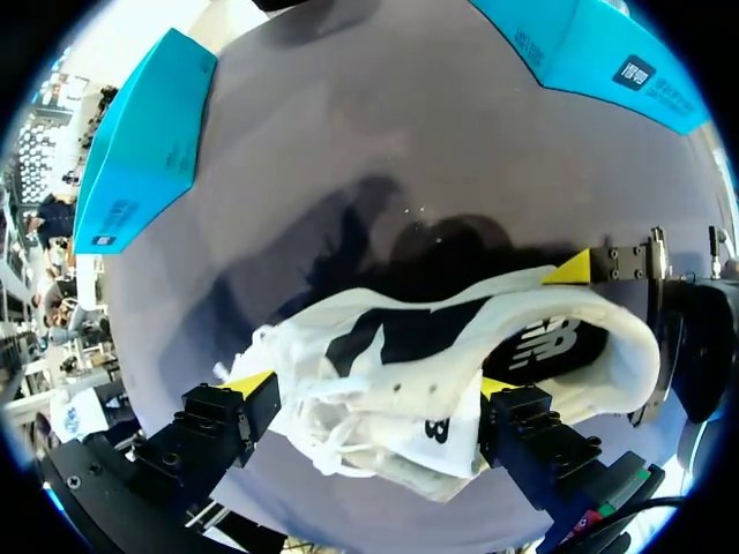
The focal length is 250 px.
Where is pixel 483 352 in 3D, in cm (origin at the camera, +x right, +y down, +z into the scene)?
(4.3, 2.6, 8.2)

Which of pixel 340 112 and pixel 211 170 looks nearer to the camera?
pixel 340 112

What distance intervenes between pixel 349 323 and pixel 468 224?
11.1cm

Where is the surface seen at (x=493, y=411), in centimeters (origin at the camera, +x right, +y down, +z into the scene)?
(4.3, 4.4, 6.8)

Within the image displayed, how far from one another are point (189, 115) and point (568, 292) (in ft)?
1.448

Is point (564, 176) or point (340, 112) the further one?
point (340, 112)

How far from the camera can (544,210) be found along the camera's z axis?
0.490ft

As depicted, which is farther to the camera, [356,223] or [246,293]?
[246,293]

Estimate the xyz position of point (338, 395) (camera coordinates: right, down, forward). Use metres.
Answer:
(-0.013, 0.051, 0.103)

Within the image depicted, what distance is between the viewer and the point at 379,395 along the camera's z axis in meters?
0.096

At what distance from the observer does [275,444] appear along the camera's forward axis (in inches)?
9.14

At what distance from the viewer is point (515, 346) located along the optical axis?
5.27 inches

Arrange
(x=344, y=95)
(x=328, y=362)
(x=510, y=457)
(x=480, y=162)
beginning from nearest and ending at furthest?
(x=510, y=457), (x=328, y=362), (x=480, y=162), (x=344, y=95)

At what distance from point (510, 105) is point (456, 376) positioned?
0.223 metres

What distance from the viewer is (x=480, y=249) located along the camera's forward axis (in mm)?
166

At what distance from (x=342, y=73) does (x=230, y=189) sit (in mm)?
173

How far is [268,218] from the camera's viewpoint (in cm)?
21.0

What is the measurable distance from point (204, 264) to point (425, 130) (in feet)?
0.873

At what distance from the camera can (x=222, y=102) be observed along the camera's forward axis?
225mm

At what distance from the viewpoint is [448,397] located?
78 mm

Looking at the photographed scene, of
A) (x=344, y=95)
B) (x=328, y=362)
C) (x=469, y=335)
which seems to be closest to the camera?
(x=469, y=335)

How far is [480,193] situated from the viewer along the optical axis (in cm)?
16.3

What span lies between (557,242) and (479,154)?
9.4cm
